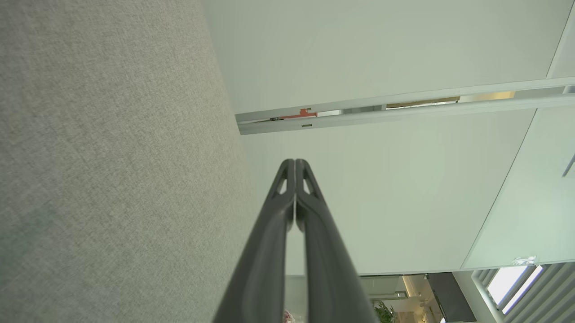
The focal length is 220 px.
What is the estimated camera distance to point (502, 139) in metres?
0.73

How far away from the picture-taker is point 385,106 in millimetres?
715

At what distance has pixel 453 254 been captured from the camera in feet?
3.33

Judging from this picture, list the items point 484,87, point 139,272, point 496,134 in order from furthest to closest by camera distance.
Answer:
point 496,134 → point 484,87 → point 139,272

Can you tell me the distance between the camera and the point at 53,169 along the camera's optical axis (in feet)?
0.40

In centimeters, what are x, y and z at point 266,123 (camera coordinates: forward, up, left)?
(77.3, 10.7, 7.3)

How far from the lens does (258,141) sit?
0.80 meters

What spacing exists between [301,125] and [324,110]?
93 mm

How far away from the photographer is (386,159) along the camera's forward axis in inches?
31.56

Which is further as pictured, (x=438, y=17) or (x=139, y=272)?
(x=438, y=17)

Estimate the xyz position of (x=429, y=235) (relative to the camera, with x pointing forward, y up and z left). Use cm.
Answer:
(98.4, -37.3, -64.8)

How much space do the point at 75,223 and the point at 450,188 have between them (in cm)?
105.6

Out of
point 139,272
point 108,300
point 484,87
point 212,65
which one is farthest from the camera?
point 484,87

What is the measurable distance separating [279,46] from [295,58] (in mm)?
59

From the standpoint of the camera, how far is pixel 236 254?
346 millimetres

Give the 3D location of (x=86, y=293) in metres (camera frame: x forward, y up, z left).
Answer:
(0.133, -0.091, 0.130)

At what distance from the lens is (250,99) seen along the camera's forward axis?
73.5cm

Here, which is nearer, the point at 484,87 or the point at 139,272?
the point at 139,272

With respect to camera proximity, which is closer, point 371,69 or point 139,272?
point 139,272

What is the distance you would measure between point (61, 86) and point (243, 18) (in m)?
0.60

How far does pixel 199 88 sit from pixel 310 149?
1.820 ft

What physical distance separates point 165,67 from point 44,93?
120mm

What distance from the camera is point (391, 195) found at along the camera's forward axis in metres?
0.88
